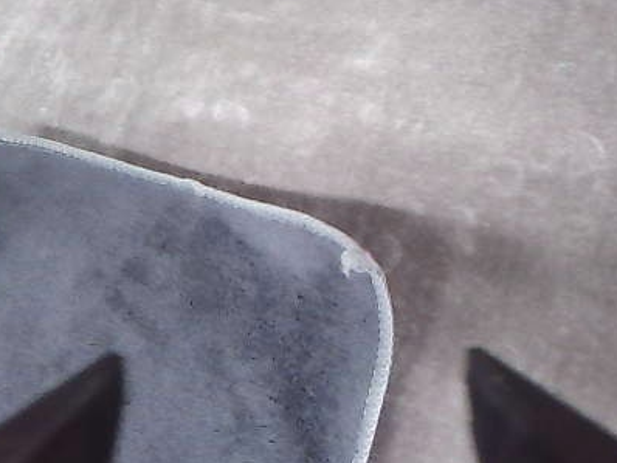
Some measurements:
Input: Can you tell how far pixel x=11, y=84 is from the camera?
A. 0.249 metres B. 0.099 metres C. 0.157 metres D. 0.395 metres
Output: D
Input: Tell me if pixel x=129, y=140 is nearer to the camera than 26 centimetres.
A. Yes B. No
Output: B
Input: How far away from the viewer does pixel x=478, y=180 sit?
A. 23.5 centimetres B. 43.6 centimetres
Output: A
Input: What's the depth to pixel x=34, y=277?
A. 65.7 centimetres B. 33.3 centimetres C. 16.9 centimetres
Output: B
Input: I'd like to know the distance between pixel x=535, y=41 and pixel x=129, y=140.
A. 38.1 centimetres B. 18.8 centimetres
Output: B
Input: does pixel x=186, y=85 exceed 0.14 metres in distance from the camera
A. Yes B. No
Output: A
